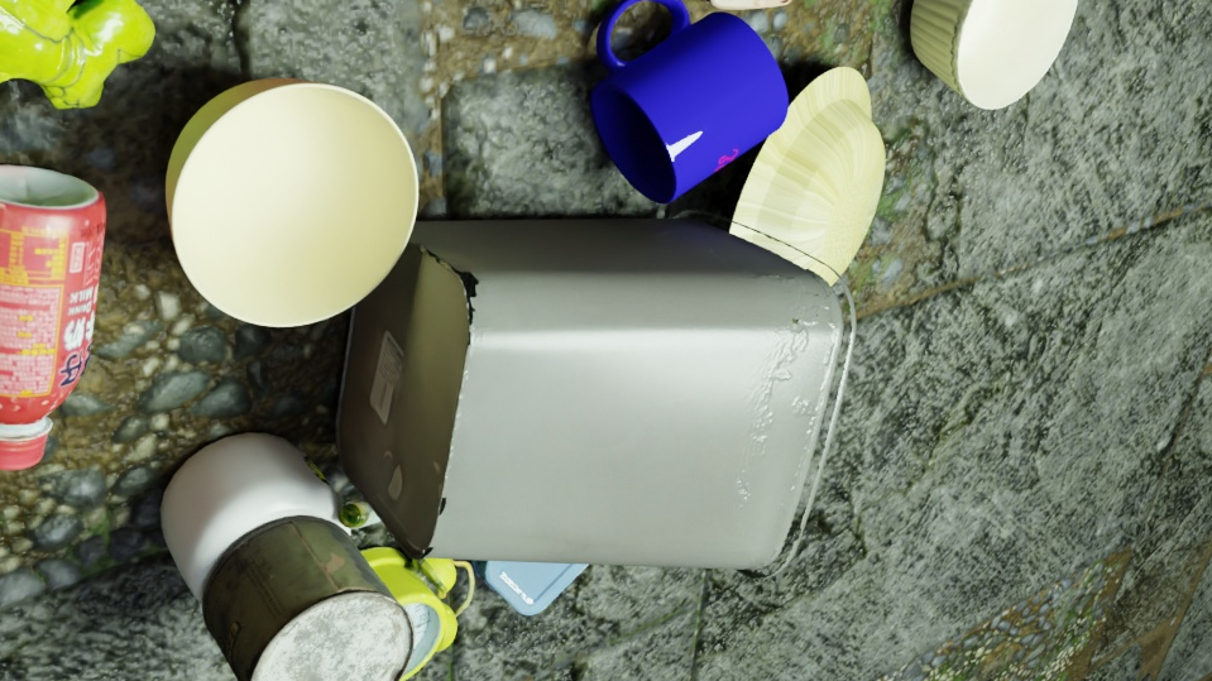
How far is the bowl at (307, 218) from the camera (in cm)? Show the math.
Opposite edges: (165, 200), (419, 200)
Real size ≈ 12.2 cm
Size in the image = 419 - 165 = 254 px
Focal length ≈ 1160 px
Distance from the camera = focal length × real size / size in the image = 1160 × 12.2 / 254 = 55.7 cm
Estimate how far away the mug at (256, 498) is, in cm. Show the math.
Opposite edges: (172, 556), (328, 484)
Real size ≈ 9.8 cm
Size in the image = √((328 - 172)² + (556 - 484)²) = 172 px
Distance from the camera = focal length × real size / size in the image = 1160 × 9.8 / 172 = 66.1 cm
